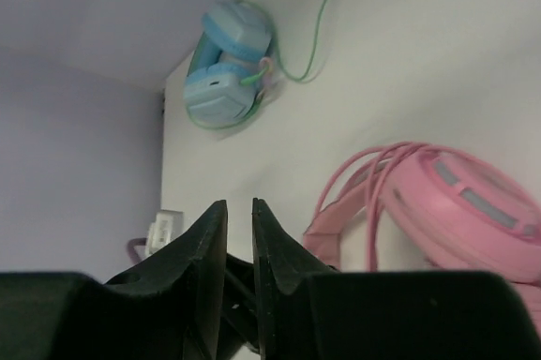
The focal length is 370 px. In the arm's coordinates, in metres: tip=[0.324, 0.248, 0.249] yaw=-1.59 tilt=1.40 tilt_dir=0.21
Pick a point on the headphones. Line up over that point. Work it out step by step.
Headphones: pixel (222, 86)
Spot straight below the gripper: (419, 243)
Offset right in the picture ≈ -0.228 m
Offset up in the picture ≈ 0.242 m
Picture right, in the arm's axes = (cos(yaw), sin(yaw)) = (cos(-1.59), sin(-1.59)) = (-0.019, -1.000)
Picture up, in the arm's axes = (-sin(yaw), cos(yaw)) = (1.000, -0.019)
Move = offset right · picture right + offset up · picture up = -0.228 · (-0.019, -1.000) + 0.242 · (1.000, -0.019) = (0.246, 0.223) m
Target = tip + move = (0.324, 0.248) + (0.246, 0.223) = (0.570, 0.471) m
Distance to move = √(0.246² + 0.223²) = 0.332 m
Lined up to begin with (within 0.02 m)? 0.332 ≥ 0.02, so no
